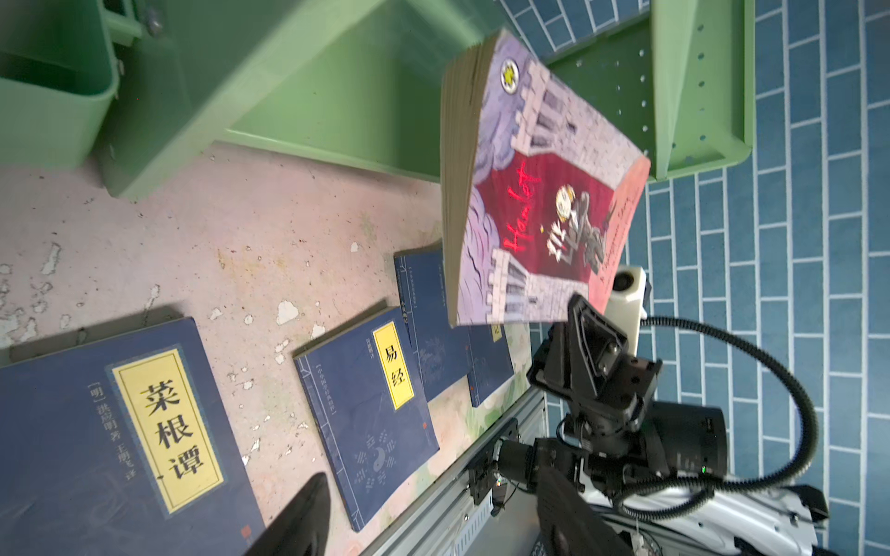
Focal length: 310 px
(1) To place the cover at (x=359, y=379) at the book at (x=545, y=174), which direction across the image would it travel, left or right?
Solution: Right.
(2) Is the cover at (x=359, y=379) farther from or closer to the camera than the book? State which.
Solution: Farther.
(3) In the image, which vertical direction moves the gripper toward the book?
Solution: Up.
